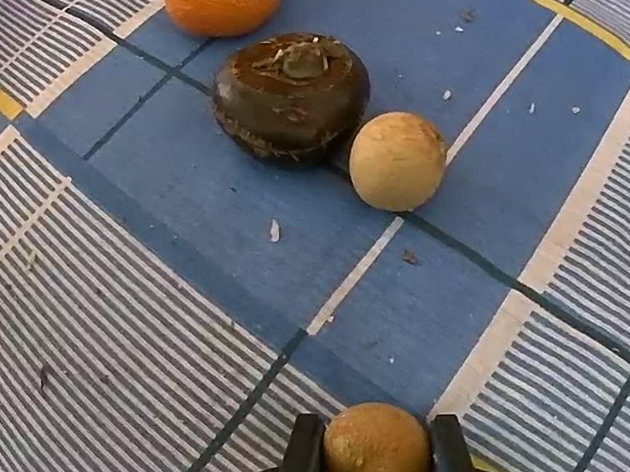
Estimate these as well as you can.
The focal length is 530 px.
(1) Would a hand coming straight in from the right edge of the frame pass the dark brown fruit near [290, 96]'s horizontal position before reaching the tan ball-shaped fruit near [396, 162]'s?
Solution: no
(2) If the items were numbered upward starting from the bottom of the picture, which of the small tan round fruit near [375, 456] or the tan ball-shaped fruit near [396, 162] gets the larger number?
Solution: the tan ball-shaped fruit
(3) With a dark bar growing down from the image's top, would the dark brown fruit near [290, 96] stay uncovered longer than the small tan round fruit near [375, 456]?
Solution: no
(4) Which edge should a side-to-side scan start from, left or right, if the dark brown fruit near [290, 96] is meant to come after the tan ball-shaped fruit near [396, 162]?
Solution: right
